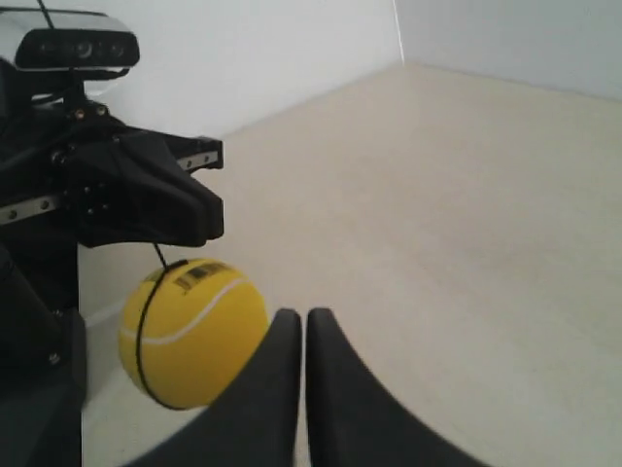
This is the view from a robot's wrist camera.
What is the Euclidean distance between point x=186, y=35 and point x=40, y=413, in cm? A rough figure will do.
61
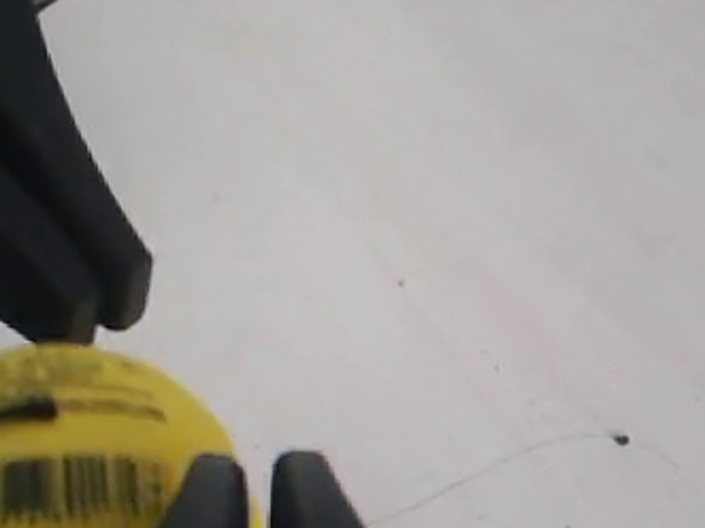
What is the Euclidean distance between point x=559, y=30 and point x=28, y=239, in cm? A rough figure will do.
28
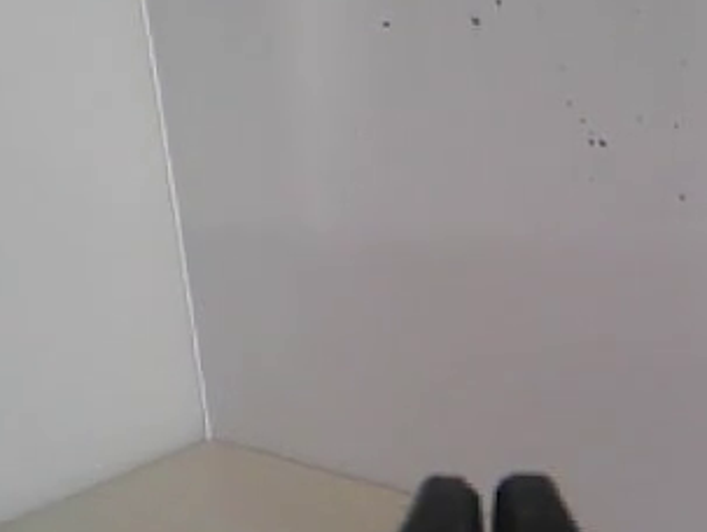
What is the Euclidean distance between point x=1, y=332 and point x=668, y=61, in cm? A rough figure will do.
64
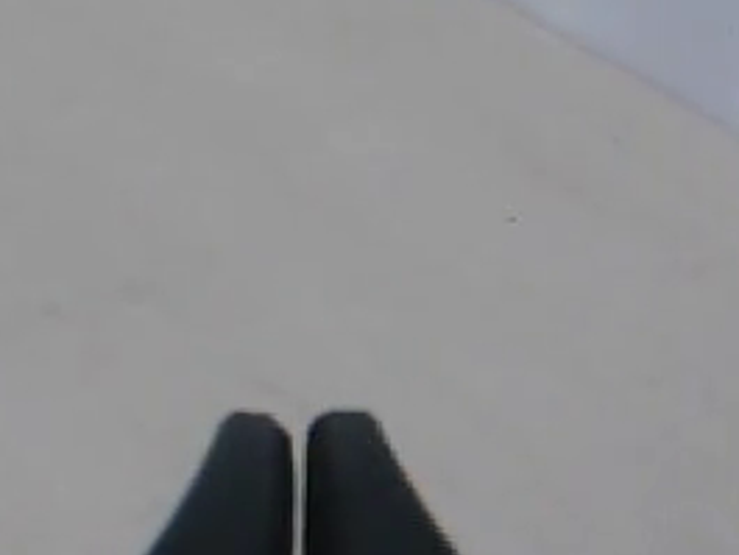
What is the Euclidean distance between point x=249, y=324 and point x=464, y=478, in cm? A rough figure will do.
9
